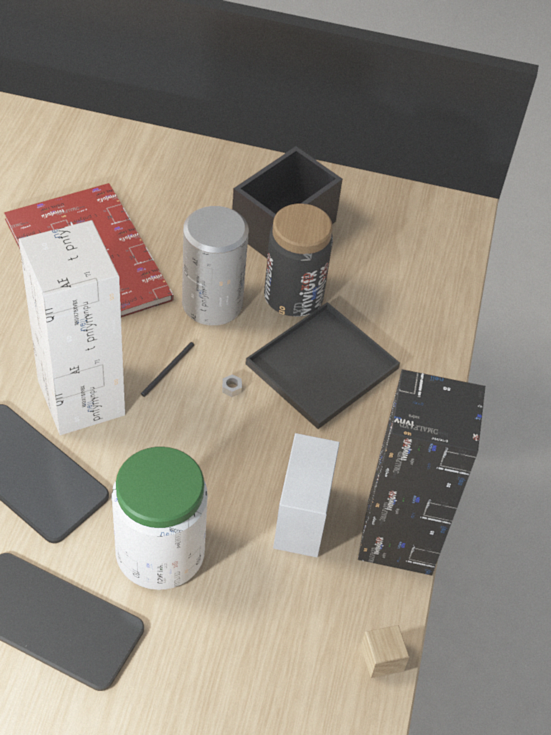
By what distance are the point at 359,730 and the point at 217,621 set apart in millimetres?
157

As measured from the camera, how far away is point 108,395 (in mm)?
1175

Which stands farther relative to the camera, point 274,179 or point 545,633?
point 545,633

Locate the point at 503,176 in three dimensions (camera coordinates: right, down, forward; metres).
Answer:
(0.295, -0.248, 1.558)

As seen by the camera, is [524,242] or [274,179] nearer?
[274,179]

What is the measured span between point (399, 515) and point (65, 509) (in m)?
0.316

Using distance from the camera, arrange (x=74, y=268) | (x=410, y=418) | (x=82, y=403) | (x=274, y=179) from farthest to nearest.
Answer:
(x=274, y=179) → (x=82, y=403) → (x=74, y=268) → (x=410, y=418)

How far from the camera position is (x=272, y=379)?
1241 mm

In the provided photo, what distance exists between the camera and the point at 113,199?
4.533 ft

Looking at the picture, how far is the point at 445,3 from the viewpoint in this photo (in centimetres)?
290.0

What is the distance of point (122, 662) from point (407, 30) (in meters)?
2.110

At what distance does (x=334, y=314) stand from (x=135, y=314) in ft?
0.709

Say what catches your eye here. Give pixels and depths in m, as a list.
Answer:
- jar (160,517): 1.002 m
- block (384,651): 1.044 m

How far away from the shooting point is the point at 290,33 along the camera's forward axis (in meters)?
1.463

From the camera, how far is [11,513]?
1.135 meters

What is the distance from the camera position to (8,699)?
1.025m

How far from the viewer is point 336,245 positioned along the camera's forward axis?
1.379m

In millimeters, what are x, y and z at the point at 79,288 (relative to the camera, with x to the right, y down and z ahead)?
(-169, -68, 1038)
